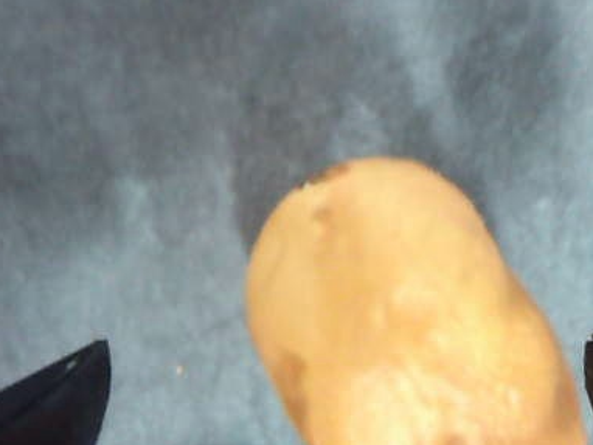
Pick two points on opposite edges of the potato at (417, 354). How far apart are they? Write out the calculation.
Actual size: about 5.4 cm
Endpoints: (298, 430), (522, 288)
Apparent size = sqrt((522 - 298)^2 + (430 - 288)^2) = 265 px
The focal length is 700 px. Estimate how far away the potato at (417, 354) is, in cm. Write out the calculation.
Distance from the camera = focal length * actual size / apparent size = 700 * 5.4 / 265 = 14.3 cm
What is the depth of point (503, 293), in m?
0.141
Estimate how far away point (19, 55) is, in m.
0.165
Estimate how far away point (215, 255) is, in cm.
17.8
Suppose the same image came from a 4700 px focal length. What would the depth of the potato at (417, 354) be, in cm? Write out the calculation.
Distance from the camera = focal length * actual size / apparent size = 4700 * 5.4 / 265 = 95.8 cm
